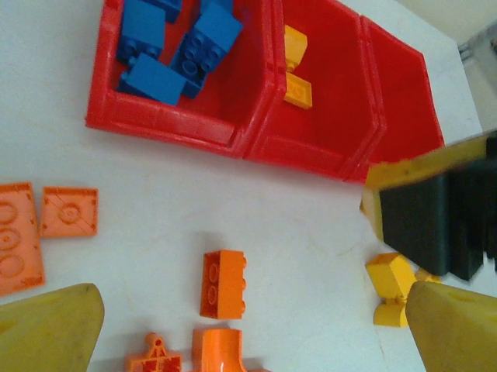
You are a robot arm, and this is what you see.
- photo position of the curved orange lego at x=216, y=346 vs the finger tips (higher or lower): Lower.
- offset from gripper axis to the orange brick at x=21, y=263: Left: 0.135 m, then down: 0.045 m.
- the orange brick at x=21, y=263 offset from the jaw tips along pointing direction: 0.069 m.
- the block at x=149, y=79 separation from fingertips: 0.190 m.
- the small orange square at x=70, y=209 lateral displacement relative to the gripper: Left: 0.120 m.
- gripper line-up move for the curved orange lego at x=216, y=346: Left: 0.026 m, then down: 0.128 m.
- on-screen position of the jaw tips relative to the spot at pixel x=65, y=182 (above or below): Below.
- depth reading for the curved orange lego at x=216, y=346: 0.218 m.
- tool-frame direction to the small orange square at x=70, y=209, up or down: Down.
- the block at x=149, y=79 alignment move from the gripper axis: Left: 0.077 m, then up: 0.045 m.
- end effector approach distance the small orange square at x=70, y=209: 0.102 m.
